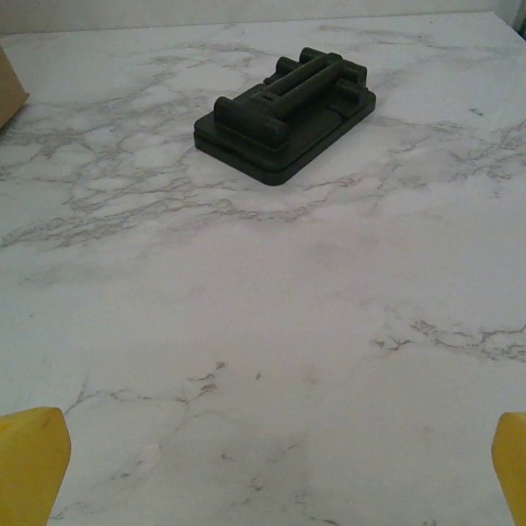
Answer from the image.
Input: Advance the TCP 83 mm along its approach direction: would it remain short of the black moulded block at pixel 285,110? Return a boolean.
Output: True
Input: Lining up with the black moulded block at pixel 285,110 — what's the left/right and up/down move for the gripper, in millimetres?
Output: right: 1; up: 50
